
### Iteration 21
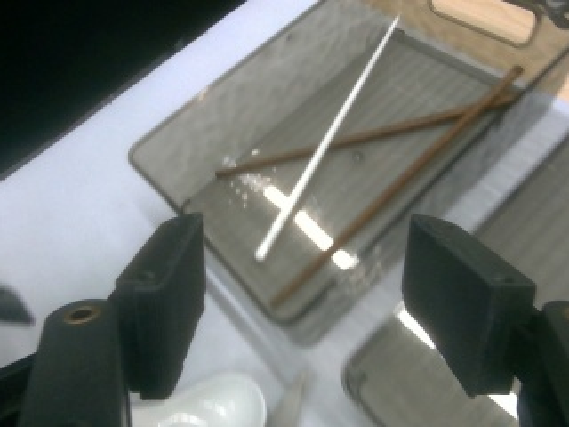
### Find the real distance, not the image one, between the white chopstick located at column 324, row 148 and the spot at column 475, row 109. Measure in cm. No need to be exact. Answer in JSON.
{"result_cm": 11}

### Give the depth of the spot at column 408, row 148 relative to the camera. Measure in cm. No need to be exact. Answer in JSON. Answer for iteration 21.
{"result_cm": 29}


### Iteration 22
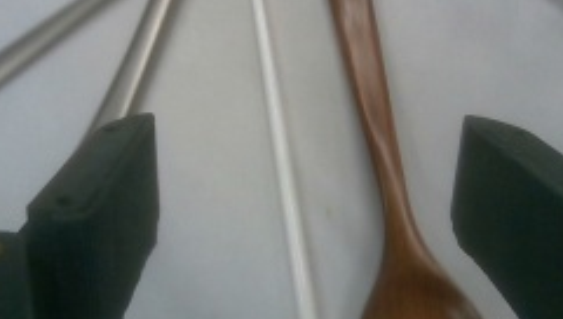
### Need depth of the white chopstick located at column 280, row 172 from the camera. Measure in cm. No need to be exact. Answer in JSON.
{"result_cm": 18}

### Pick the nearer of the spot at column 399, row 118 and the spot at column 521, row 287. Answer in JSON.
{"result": "spot at column 521, row 287"}

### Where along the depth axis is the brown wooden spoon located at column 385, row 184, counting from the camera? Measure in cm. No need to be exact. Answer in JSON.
{"result_cm": 17}

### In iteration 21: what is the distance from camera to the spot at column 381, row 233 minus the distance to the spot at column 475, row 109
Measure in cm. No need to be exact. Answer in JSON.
{"result_cm": -10}


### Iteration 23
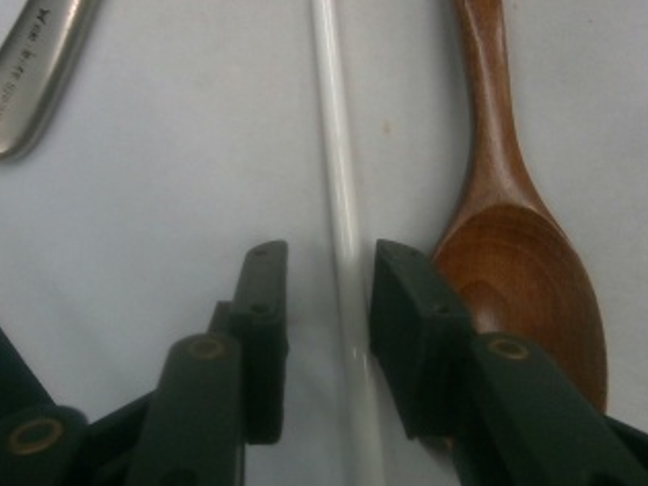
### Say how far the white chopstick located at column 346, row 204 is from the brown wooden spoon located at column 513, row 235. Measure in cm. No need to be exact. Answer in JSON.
{"result_cm": 4}

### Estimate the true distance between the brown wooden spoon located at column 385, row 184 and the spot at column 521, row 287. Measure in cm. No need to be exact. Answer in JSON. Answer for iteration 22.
{"result_cm": 9}

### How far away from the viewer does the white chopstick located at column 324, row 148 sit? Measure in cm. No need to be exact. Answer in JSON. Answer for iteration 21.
{"result_cm": 30}

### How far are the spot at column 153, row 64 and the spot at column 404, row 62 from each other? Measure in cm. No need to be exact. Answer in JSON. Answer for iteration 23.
{"result_cm": 6}

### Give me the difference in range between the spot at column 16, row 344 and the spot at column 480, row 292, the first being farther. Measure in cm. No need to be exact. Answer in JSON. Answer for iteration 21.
{"result_cm": 20}

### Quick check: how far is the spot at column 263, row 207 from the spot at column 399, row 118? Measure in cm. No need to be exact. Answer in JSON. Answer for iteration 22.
{"result_cm": 6}

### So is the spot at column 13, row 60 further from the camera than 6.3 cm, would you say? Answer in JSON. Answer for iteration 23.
{"result": true}

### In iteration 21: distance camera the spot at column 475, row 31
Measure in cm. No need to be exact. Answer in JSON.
{"result_cm": 30}

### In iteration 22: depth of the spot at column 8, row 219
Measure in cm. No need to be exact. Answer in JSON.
{"result_cm": 19}

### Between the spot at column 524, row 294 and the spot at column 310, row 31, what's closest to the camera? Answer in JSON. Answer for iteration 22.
{"result": "spot at column 524, row 294"}

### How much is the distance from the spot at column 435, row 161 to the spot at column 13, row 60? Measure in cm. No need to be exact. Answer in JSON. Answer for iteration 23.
{"result_cm": 11}

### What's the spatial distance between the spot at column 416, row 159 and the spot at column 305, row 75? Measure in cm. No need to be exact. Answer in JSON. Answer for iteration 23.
{"result_cm": 4}

